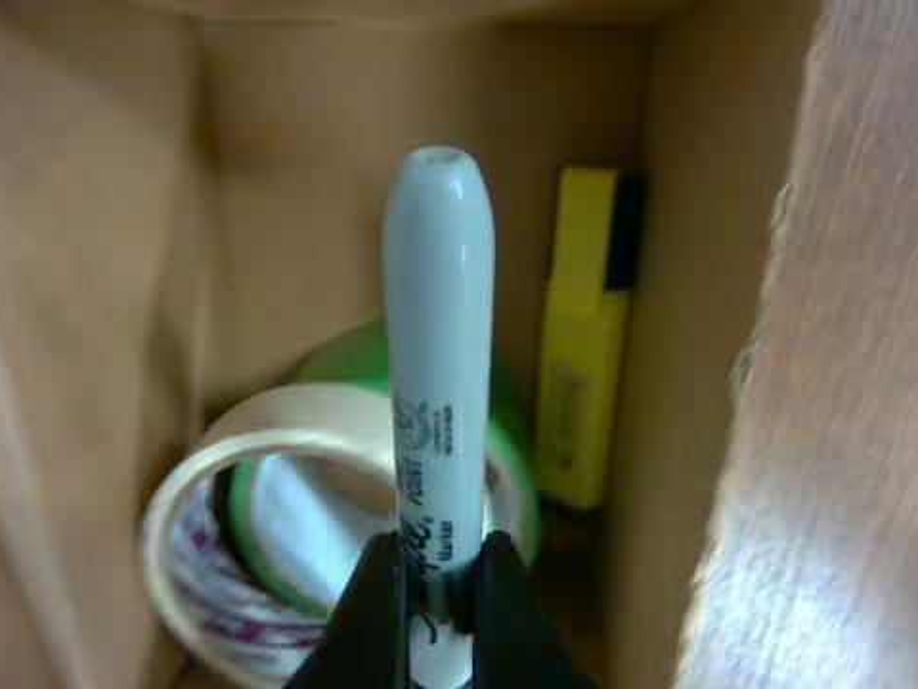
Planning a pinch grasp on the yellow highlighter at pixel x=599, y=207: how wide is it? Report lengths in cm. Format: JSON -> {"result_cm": 2.4}
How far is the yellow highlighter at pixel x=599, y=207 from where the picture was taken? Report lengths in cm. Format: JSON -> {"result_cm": 17.2}
